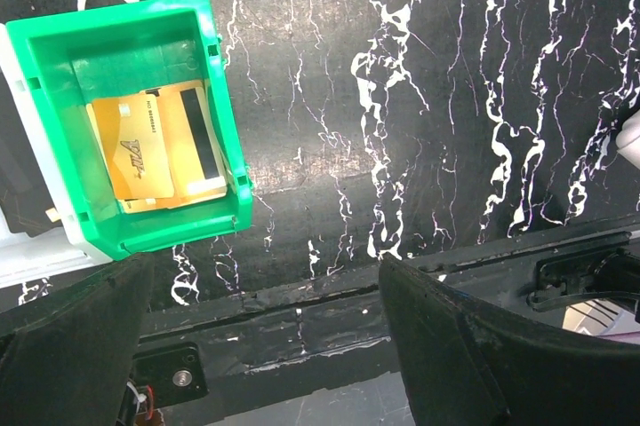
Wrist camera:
(1) Sideways move to line up with the green plastic bin at pixel [113, 51], please. In cm, please. Reply in plain English.
Solution: For the fingers to line up with the green plastic bin at pixel [113, 51], the hand should shift 12cm left.
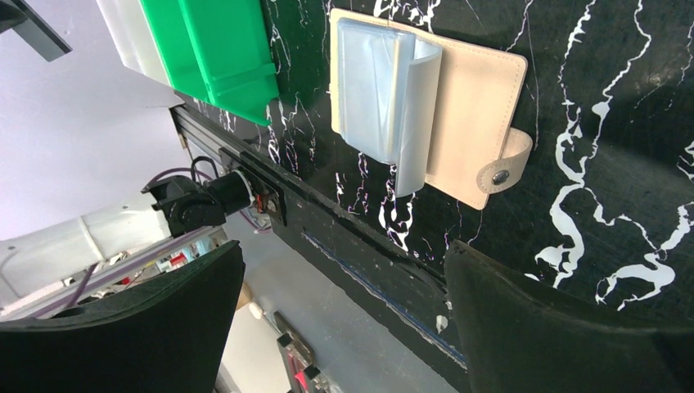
(2) Sideways move to line up with the tan card holder at pixel [480, 149], please. In cm, please. Reply in plain English.
Solution: For the fingers to line up with the tan card holder at pixel [480, 149], the hand should shift 9cm right.
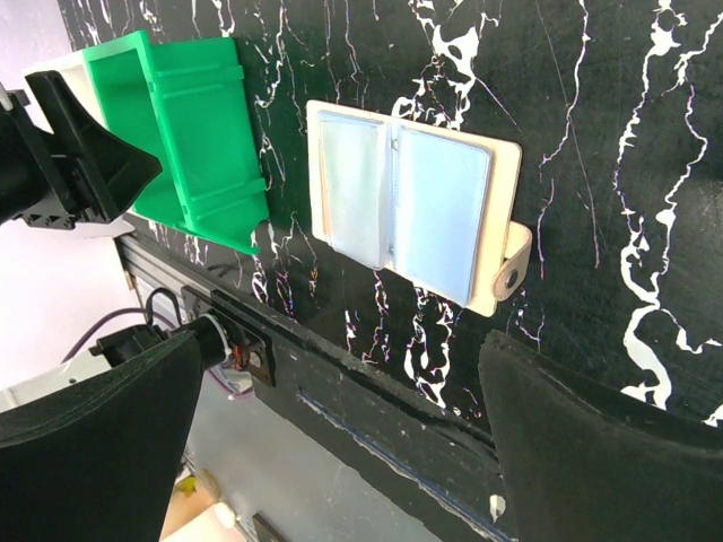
(3) Sideways move to line up with the green plastic bin at pixel [170, 93], please. In cm, please. Reply in plain English.
Solution: For the fingers to line up with the green plastic bin at pixel [170, 93], the hand should shift 12cm left.
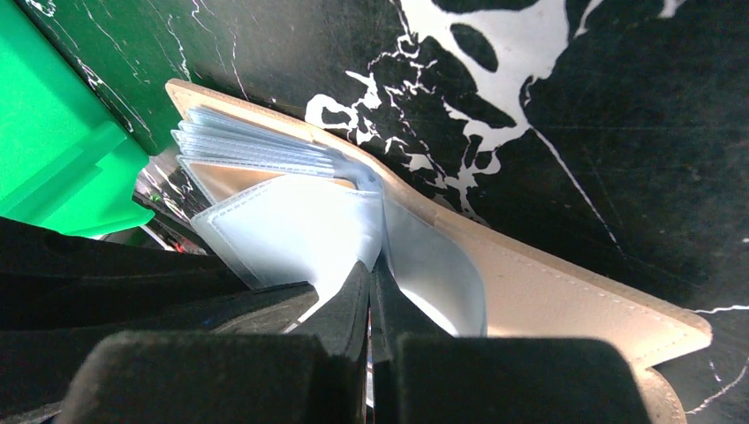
(4) Sideways move to line up with the tan card holder at pixel [552, 299], please. In cm, please. Reply in plain English.
Solution: For the fingers to line up with the tan card holder at pixel [552, 299], the hand should shift 4cm right.
